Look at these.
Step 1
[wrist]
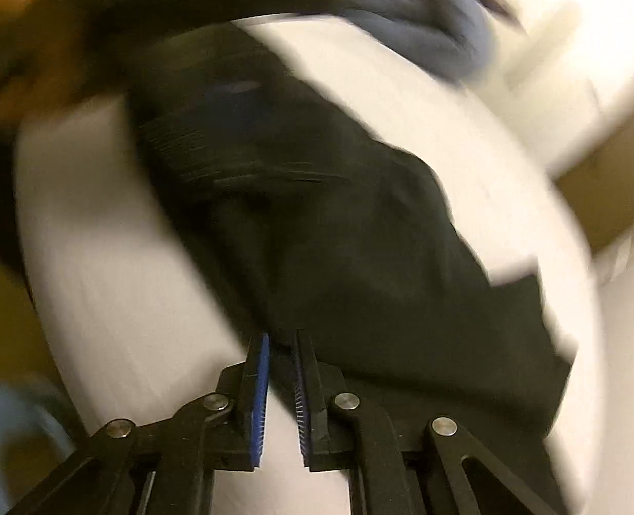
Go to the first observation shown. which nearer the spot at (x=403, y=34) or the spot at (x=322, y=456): the spot at (x=322, y=456)
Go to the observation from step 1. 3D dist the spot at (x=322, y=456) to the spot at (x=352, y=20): 129.6 cm
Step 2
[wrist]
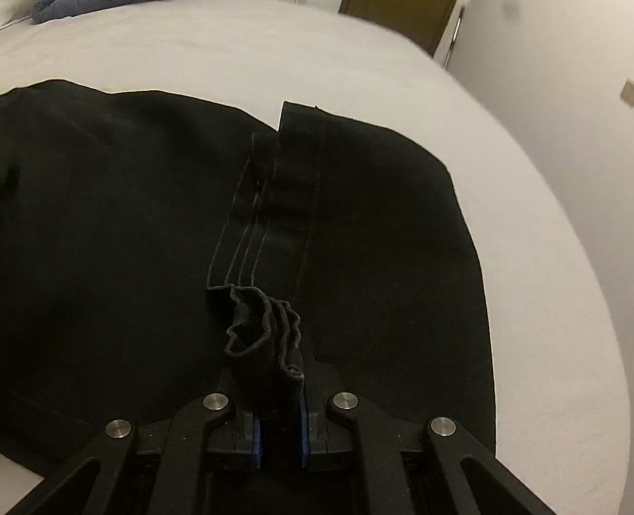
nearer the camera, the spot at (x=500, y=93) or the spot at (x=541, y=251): the spot at (x=541, y=251)
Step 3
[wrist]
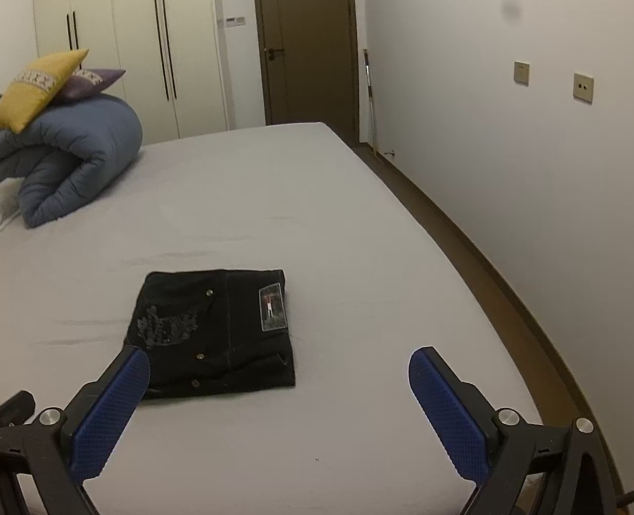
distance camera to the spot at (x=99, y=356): 38.9 cm
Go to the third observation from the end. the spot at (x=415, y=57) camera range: 93.8 cm
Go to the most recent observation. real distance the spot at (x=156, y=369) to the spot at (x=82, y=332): 21.3 cm
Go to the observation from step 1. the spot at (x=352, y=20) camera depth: 94.6 cm
